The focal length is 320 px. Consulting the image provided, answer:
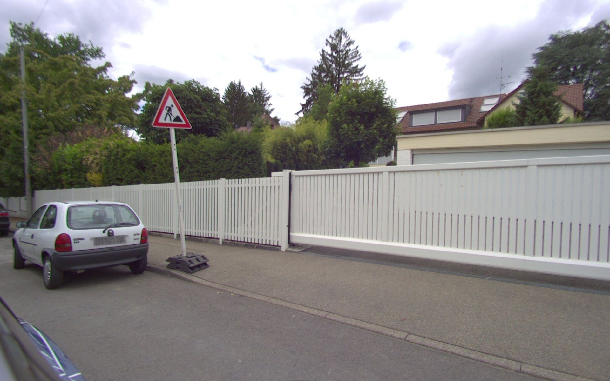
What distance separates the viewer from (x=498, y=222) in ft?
15.3

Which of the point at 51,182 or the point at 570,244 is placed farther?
the point at 51,182

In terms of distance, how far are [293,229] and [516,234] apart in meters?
4.08

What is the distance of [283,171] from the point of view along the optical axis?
6905 millimetres

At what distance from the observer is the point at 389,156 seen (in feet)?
52.4

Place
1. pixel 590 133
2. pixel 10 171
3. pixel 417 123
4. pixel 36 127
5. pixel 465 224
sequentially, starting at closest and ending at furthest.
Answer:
pixel 465 224 < pixel 590 133 < pixel 10 171 < pixel 36 127 < pixel 417 123

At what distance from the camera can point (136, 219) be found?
236 inches

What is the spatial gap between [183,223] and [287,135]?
27571 millimetres

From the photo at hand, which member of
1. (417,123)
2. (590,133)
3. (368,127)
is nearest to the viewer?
(590,133)

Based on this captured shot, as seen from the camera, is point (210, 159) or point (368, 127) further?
point (368, 127)

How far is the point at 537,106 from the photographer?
15.7 meters

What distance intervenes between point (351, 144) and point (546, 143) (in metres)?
7.31

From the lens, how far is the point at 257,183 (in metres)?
7.38

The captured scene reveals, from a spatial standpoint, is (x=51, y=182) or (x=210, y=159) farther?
(x=51, y=182)

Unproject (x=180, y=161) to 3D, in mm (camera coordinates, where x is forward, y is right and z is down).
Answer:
(10786, -4084, -934)

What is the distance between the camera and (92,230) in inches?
209

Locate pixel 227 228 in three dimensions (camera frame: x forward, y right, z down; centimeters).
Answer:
(812, -185, 98)

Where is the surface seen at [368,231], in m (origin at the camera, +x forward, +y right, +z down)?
(5.88, 1.26, 0.76)

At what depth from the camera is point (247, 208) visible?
760 cm

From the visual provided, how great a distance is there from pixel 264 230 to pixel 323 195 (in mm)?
1690

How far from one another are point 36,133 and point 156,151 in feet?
45.4

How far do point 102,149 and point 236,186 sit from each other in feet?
31.8

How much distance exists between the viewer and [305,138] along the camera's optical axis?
3839 cm
